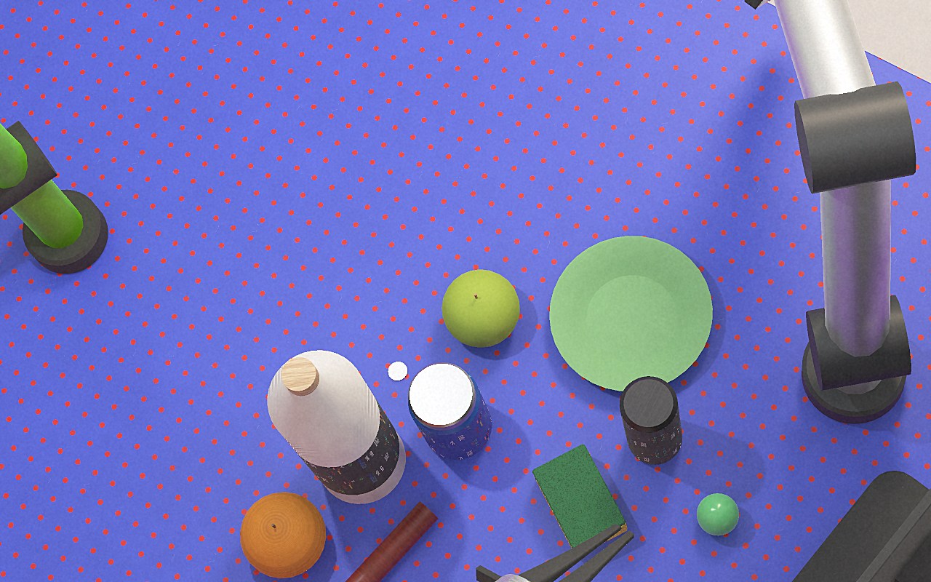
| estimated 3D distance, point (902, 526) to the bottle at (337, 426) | 0.53 m |
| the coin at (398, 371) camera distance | 2.17 m |
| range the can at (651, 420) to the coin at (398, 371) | 0.30 m |
